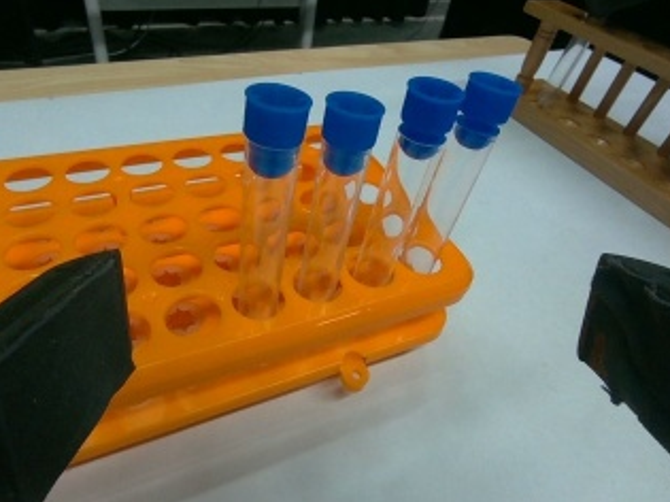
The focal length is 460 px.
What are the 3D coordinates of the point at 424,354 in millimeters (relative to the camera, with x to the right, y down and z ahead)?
(40, 47, 213)

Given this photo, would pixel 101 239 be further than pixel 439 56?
No

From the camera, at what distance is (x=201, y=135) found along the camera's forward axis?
0.313 metres

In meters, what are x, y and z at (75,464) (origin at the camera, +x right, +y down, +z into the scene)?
(-0.089, 0.073, 0.152)

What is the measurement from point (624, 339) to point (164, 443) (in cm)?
15.0

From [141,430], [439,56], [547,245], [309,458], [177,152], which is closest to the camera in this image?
[141,430]

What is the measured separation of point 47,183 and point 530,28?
130.8 cm

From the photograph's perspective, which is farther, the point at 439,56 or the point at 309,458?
the point at 439,56

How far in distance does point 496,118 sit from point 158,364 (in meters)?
0.125

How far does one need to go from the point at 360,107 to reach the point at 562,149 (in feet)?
1.015

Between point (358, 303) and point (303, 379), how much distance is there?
0.122ft

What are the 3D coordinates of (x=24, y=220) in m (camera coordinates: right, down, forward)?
(-0.118, -0.012, 0.168)

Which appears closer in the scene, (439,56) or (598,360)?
(598,360)

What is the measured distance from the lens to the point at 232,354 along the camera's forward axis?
0.475ft

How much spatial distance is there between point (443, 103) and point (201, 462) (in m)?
0.143

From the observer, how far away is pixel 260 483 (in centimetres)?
16.0

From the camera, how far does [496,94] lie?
0.446 feet

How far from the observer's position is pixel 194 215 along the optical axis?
18.3cm

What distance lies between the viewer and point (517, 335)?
0.757 feet

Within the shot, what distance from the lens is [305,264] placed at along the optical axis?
159 mm

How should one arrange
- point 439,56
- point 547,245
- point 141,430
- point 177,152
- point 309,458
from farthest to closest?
1. point 439,56
2. point 547,245
3. point 177,152
4. point 309,458
5. point 141,430

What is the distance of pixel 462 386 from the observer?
204 millimetres

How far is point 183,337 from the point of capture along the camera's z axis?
142 millimetres
